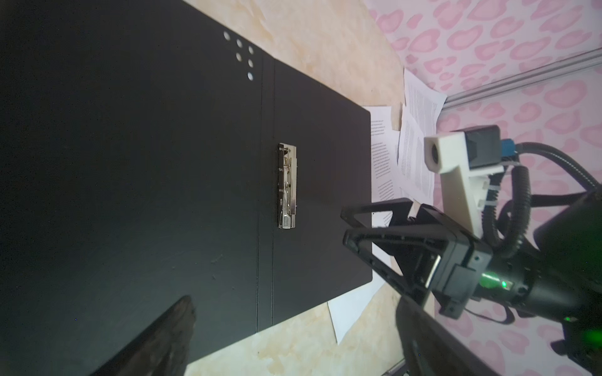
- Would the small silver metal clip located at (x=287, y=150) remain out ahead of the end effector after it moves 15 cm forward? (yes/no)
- Yes
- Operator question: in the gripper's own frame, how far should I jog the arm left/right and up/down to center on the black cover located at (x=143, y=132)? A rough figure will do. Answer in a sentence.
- The sideways and vertical offset from the gripper's axis to the black cover located at (x=143, y=132) is 12 cm to the left and 5 cm up.
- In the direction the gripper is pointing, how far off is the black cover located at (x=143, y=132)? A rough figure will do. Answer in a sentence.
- Depth-wise, along the approach, the black cover located at (x=143, y=132) lies in front of the fingers by 11 cm.
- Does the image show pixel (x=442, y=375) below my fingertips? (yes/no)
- Yes.
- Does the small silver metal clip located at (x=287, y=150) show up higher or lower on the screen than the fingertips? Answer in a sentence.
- The small silver metal clip located at (x=287, y=150) is higher in the image.
